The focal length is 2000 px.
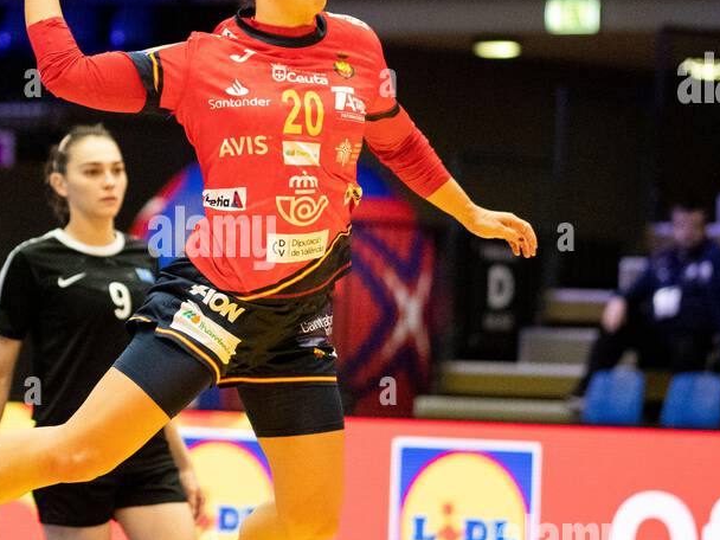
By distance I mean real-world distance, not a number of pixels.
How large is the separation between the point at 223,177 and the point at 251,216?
13 centimetres

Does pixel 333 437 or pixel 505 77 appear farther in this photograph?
pixel 505 77

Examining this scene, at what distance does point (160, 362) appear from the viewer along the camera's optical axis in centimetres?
495

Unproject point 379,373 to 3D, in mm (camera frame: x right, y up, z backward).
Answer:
(139, -744, -14393)

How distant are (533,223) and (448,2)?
192cm

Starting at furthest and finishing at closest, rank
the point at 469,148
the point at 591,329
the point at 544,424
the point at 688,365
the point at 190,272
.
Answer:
the point at 469,148, the point at 591,329, the point at 688,365, the point at 544,424, the point at 190,272

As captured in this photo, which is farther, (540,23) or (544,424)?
(540,23)

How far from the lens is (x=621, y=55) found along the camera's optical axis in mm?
16695

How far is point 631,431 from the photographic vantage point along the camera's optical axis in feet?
31.9

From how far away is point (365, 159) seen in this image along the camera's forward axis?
1643 centimetres

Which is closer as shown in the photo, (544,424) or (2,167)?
(544,424)

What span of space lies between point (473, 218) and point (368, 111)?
510mm

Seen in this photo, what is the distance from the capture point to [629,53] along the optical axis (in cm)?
1657

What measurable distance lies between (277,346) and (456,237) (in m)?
8.78

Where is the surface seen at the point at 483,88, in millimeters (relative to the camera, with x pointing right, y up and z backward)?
(1080, 1592, -17679)

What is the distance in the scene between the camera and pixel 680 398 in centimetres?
1179

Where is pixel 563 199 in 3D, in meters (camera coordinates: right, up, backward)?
(1.57, 0.55, -15.67)

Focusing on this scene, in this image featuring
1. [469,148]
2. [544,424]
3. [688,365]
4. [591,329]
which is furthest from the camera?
[469,148]

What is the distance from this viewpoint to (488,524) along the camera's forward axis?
31.9ft

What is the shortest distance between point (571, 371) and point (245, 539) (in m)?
8.85

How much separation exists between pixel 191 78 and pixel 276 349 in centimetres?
72

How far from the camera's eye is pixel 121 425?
4915 millimetres

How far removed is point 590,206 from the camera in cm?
1567
